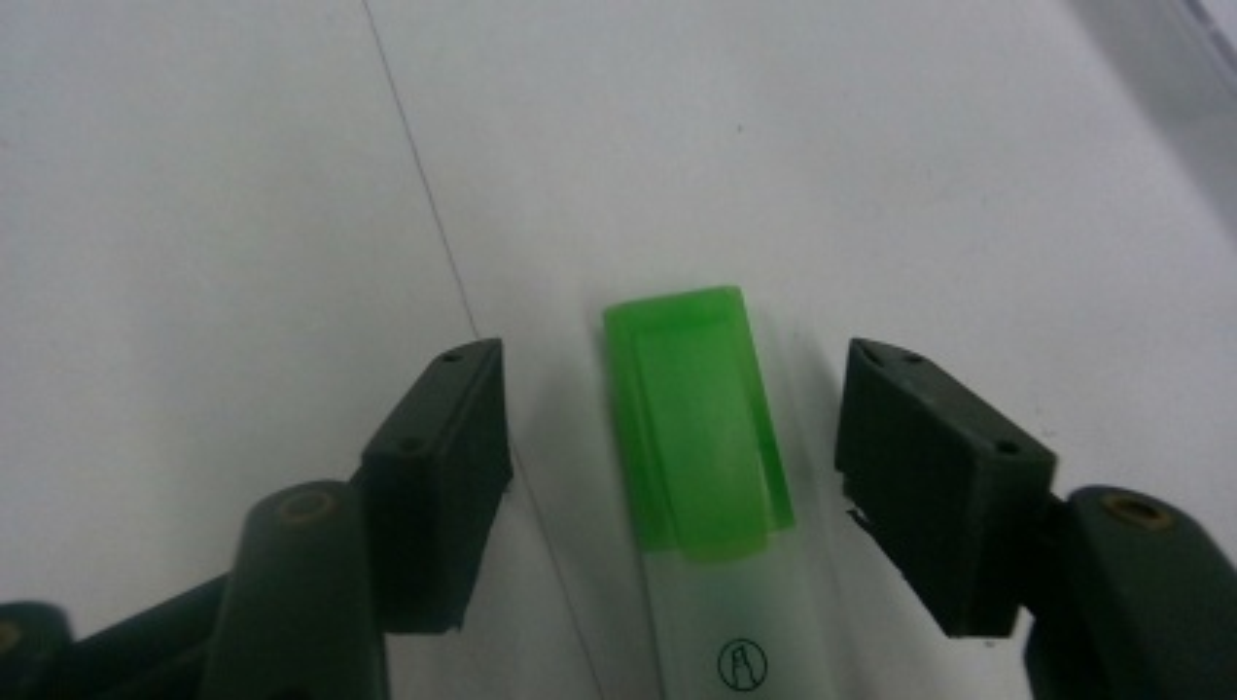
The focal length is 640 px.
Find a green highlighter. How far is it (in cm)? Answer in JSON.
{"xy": [736, 619], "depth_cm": 9.0}
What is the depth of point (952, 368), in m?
0.111
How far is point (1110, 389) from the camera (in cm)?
10.9
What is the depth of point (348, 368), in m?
0.112
